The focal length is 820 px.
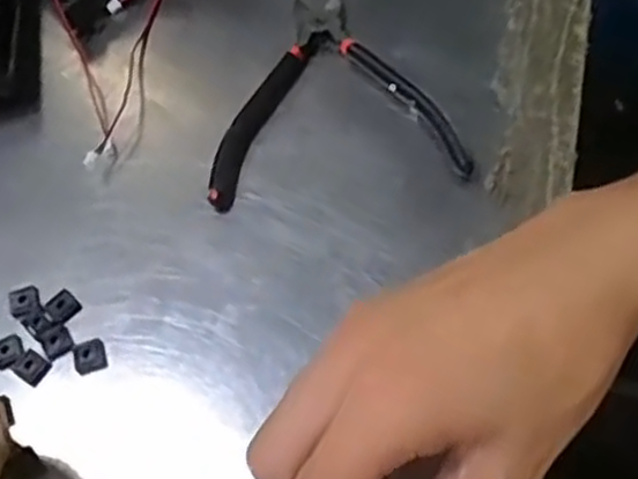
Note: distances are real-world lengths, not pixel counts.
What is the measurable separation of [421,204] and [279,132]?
0.288 ft

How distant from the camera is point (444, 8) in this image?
18.38 inches

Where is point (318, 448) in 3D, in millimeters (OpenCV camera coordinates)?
(0, 63, 250)

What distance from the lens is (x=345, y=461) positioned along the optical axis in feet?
0.808

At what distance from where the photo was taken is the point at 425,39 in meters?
0.451

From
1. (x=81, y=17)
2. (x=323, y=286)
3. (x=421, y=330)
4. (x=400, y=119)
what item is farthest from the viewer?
(x=81, y=17)

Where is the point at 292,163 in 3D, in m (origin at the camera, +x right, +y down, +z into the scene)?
(-0.013, -0.038, 0.414)

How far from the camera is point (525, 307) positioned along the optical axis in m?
0.242

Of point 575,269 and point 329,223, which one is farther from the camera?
point 329,223

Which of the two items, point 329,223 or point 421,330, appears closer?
point 421,330

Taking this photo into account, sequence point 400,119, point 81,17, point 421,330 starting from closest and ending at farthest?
point 421,330 < point 400,119 < point 81,17

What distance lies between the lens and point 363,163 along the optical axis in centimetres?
41.0

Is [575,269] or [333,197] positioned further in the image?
[333,197]

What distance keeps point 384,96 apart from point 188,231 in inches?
4.90

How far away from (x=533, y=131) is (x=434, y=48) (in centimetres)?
7.6

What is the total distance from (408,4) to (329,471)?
1.001 feet

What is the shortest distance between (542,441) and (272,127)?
0.792 feet

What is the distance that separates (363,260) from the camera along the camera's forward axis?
38.1 cm

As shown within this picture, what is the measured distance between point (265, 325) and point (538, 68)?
201 millimetres

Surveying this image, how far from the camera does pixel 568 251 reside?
25.7cm

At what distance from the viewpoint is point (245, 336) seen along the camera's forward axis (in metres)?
0.370

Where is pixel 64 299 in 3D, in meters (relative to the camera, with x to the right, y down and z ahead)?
(-0.122, 0.029, 0.387)

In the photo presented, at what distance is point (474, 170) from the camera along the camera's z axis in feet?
1.315
